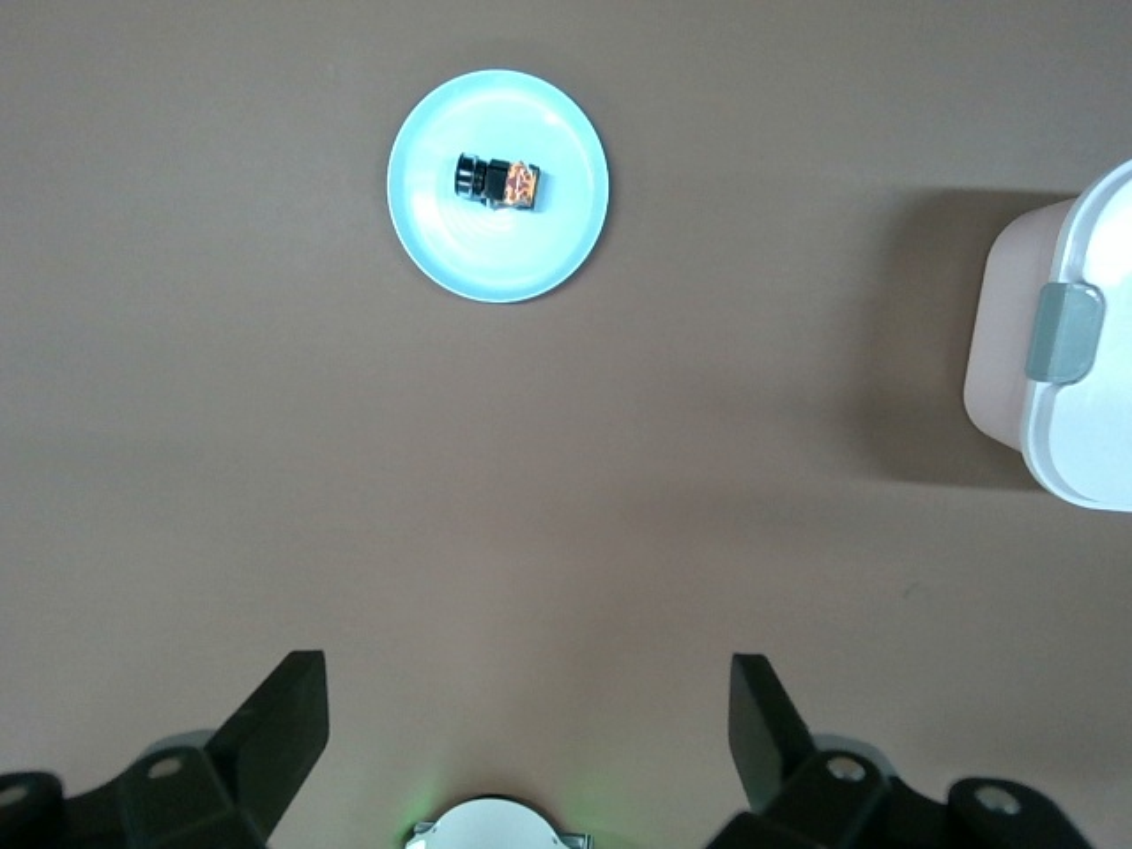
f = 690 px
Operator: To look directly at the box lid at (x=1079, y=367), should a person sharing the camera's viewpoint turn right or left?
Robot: right
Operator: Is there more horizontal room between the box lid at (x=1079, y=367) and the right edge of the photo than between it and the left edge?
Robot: no
